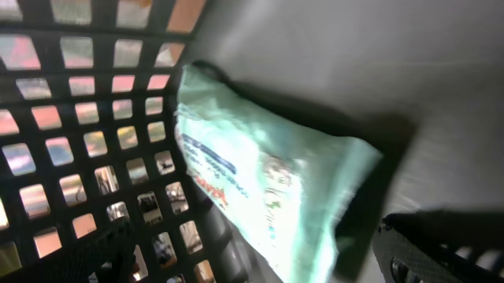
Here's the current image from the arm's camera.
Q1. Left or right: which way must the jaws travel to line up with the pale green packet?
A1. Right

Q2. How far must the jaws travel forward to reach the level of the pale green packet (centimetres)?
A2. 0.7 centimeters

